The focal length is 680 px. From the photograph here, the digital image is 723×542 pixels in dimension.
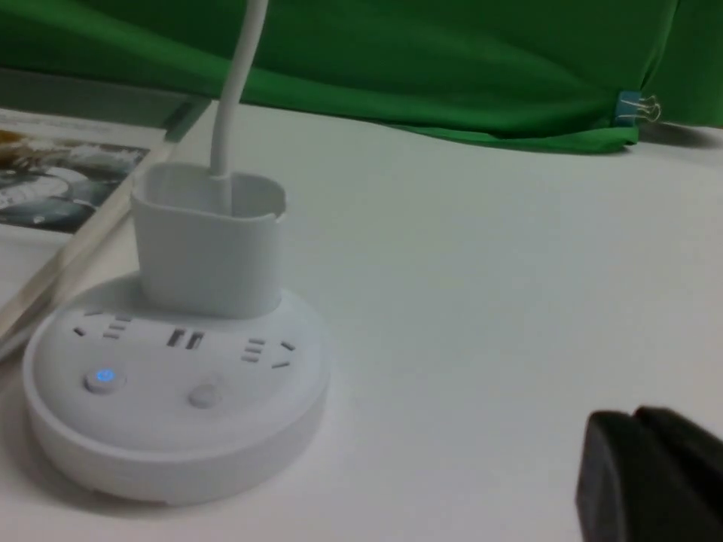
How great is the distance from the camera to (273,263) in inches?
12.80

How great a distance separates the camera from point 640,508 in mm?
81

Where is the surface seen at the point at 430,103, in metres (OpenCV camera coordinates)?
(0.065, -0.158, 0.645)

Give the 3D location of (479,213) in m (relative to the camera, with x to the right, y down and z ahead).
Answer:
(0.090, -0.044, 0.517)

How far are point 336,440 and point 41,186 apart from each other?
0.776 feet

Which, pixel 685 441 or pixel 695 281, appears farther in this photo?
pixel 695 281

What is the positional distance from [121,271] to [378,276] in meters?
0.15

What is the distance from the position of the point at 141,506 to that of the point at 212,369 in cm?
6.1

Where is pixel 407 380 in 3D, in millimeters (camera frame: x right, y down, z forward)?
(24, 57, 351)

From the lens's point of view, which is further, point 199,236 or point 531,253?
point 531,253

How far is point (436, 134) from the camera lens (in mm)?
639

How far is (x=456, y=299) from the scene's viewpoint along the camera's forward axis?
1.376ft

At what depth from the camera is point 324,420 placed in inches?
12.70

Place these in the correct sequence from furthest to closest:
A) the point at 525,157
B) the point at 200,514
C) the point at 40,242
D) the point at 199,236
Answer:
the point at 525,157
the point at 40,242
the point at 199,236
the point at 200,514

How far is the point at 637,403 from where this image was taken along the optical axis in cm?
35.6

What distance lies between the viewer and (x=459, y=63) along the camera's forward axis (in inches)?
24.47

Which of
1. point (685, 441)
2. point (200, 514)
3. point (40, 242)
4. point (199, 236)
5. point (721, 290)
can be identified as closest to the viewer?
point (685, 441)

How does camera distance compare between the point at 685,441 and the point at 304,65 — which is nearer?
the point at 685,441

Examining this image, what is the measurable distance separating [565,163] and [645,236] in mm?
127

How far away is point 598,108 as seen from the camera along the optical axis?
2.076 feet

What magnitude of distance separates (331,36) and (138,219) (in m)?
0.37

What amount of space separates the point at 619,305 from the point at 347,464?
0.22 metres

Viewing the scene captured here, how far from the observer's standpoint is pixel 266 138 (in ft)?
1.94
